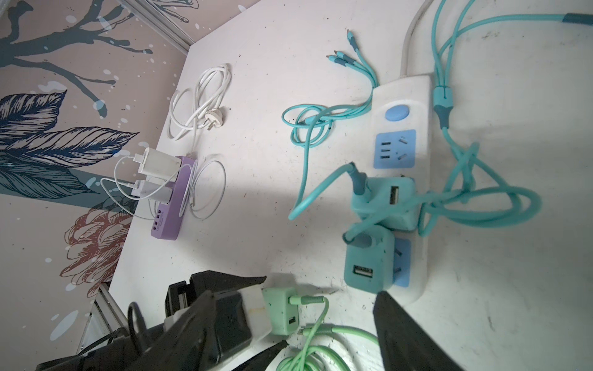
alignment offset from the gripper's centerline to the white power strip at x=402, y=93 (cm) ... 10.4 to the right / 6.9 up
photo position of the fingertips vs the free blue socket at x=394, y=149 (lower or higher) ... lower
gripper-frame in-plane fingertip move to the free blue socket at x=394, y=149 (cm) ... 9.2 to the right / 2.7 up
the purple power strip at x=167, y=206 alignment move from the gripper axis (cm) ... 24.7 to the left / 13.5 down
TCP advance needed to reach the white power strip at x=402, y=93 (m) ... 0.149
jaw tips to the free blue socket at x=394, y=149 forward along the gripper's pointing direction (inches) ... 4.7
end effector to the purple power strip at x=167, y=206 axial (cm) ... 28.5
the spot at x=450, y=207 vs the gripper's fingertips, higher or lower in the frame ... higher
